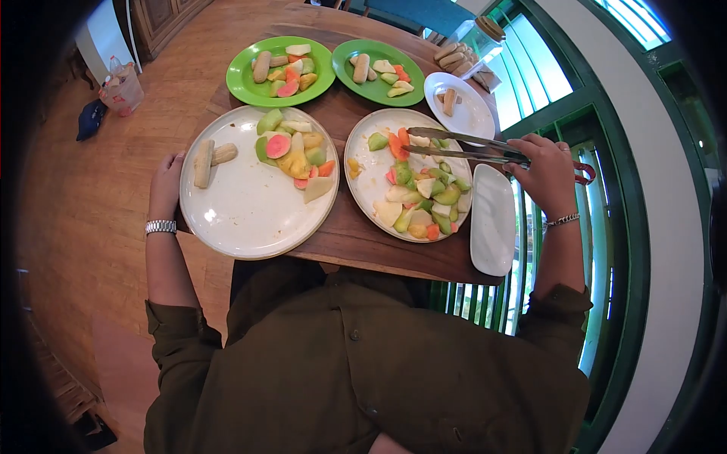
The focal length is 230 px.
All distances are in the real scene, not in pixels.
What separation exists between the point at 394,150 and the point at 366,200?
0.109 meters

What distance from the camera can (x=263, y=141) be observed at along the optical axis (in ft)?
1.020

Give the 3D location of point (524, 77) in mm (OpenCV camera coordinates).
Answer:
(478, -500, 483)

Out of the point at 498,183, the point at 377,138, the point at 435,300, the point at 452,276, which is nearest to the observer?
the point at 377,138

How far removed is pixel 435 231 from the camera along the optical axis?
374 mm

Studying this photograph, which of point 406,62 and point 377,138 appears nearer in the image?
point 377,138

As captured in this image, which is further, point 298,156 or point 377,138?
point 377,138

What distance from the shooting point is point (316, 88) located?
35.5 centimetres

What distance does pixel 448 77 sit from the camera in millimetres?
472

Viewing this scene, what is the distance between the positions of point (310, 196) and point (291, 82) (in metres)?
0.221

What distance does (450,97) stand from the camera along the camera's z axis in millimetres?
454

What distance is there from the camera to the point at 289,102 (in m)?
0.331

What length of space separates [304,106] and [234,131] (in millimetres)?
136

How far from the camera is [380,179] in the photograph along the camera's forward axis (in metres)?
0.385

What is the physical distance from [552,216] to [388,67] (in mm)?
445

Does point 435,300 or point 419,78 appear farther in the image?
point 435,300

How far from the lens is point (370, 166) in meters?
0.381

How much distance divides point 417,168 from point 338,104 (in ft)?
0.635

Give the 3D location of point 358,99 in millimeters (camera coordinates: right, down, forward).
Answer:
(-27, -270, 403)

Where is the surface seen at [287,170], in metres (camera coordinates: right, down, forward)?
(-0.126, -0.097, 0.319)

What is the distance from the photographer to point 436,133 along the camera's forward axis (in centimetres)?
38.2

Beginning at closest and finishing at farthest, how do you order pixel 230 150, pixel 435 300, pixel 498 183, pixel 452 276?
pixel 230 150
pixel 452 276
pixel 498 183
pixel 435 300

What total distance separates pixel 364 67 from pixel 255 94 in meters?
0.217
